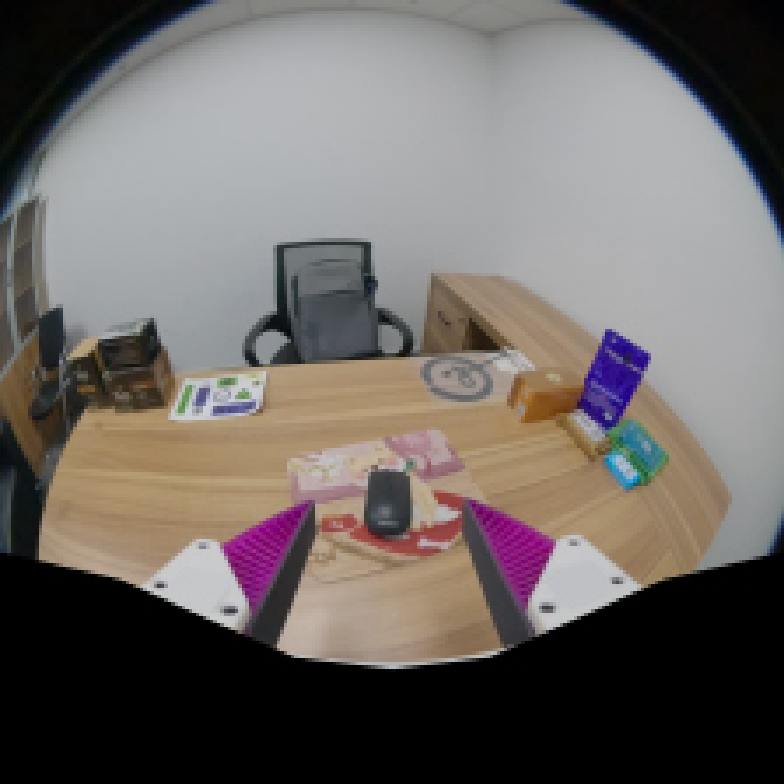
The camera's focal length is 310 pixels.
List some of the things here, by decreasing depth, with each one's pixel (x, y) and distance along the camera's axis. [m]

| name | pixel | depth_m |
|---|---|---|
| wooden cabinet | [453, 323] | 1.215 |
| black office chair | [292, 260] | 1.155 |
| grey backpack | [334, 316] | 1.133 |
| white sticker sheet | [222, 397] | 0.539 |
| brown cardboard box | [544, 393] | 0.518 |
| purple box | [617, 369] | 0.507 |
| blue small box | [621, 467] | 0.439 |
| pink anime mouse pad | [330, 477] | 0.420 |
| black computer mouse | [386, 505] | 0.356 |

